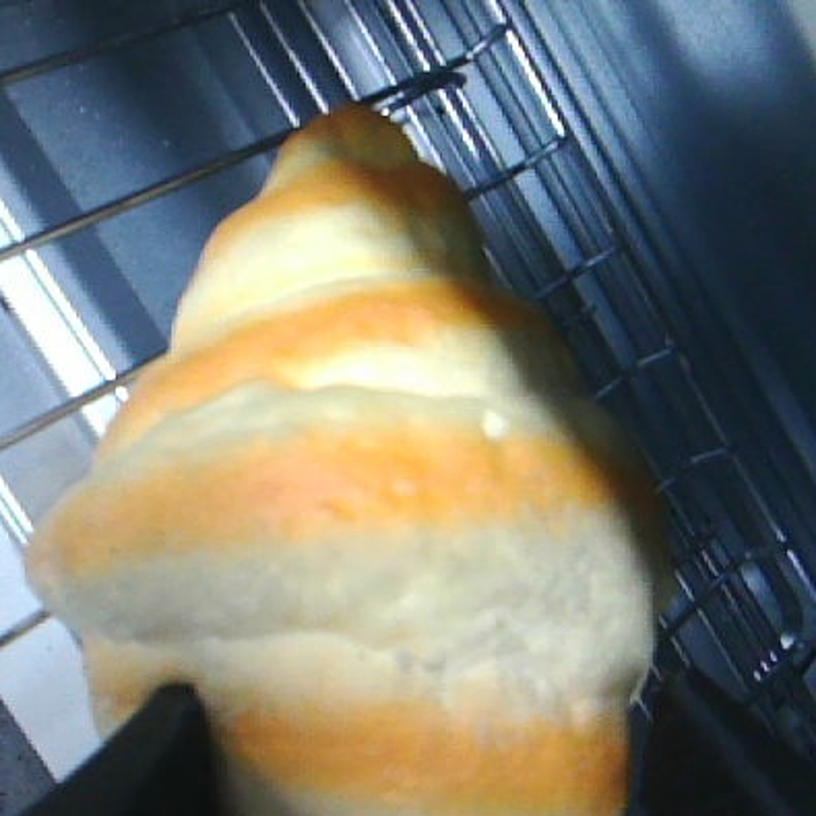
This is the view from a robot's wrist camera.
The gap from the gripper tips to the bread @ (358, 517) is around 3.3 cm.
